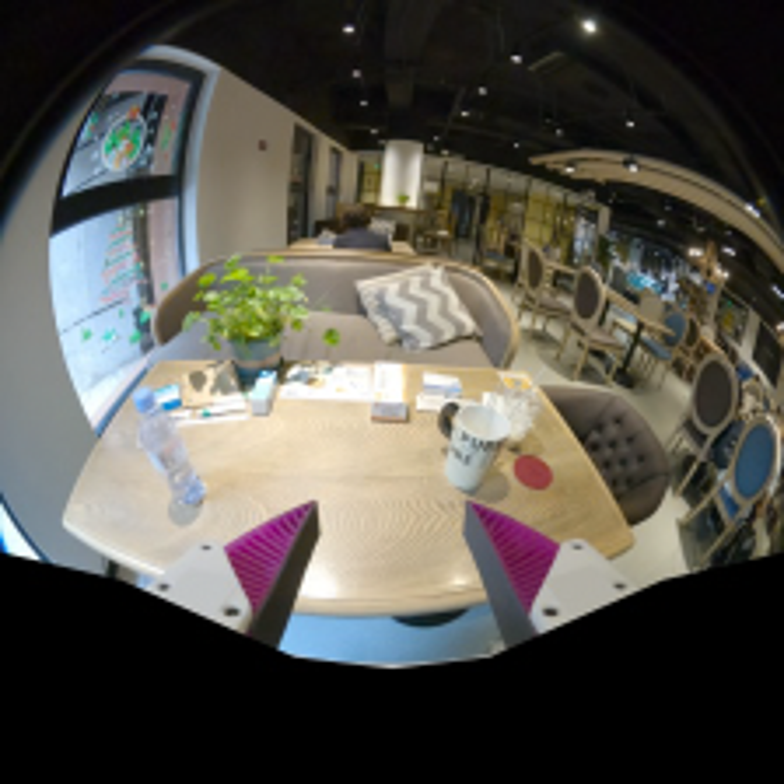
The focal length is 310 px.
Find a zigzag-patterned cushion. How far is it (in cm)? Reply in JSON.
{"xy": [418, 306], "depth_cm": 141.3}
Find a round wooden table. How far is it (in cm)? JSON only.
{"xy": [351, 491], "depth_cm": 48.8}
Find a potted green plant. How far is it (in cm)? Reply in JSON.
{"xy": [253, 309], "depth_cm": 59.6}
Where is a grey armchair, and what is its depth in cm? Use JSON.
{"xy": [617, 442], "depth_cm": 85.5}
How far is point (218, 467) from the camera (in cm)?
48.5
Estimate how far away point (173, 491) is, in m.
0.38
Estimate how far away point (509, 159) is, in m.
4.38
